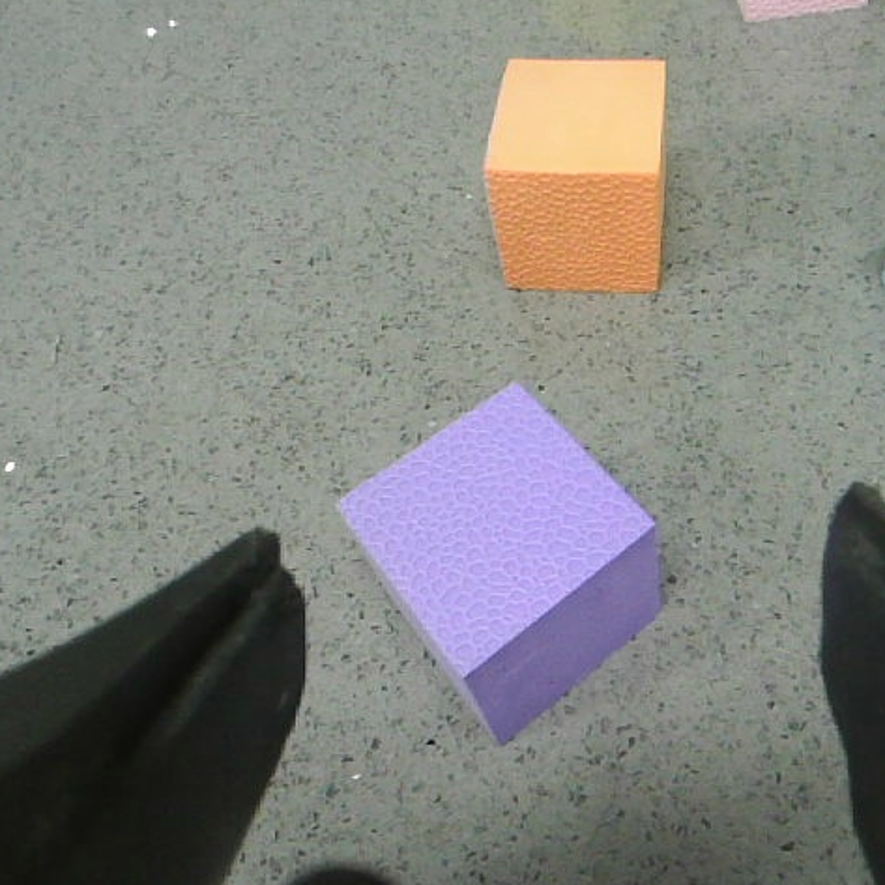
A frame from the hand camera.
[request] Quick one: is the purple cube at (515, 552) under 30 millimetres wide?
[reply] No
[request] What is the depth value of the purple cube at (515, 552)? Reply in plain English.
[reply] The depth is 226 millimetres.
